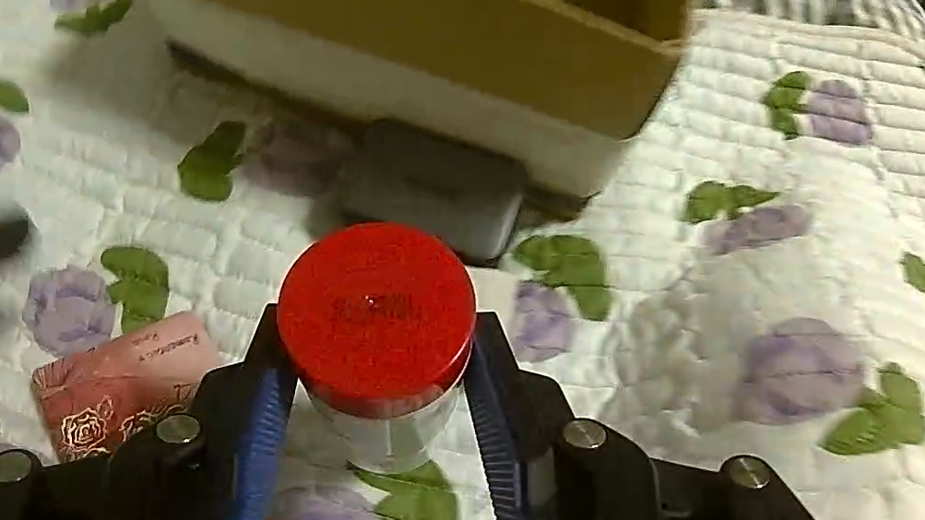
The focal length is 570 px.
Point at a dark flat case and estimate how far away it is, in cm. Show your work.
Pixel: (429, 192)
Edge pixels: (342, 161), (517, 220)
Apparent span = sqrt((517 - 342)**2 + (220 - 161)**2) = 185 px
Physical span ~ 6.8 cm
Depth = focal length * physical span / apparent span = 570 * 6.8 / 185 = 21.0 cm
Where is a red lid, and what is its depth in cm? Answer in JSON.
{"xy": [376, 309], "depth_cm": 10.0}
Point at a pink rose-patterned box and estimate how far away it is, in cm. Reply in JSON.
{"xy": [124, 386], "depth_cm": 17.7}
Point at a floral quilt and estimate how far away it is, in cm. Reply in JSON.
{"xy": [796, 277], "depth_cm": 16.4}
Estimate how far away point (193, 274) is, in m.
0.214
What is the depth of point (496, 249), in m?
0.197
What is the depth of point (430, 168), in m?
0.211
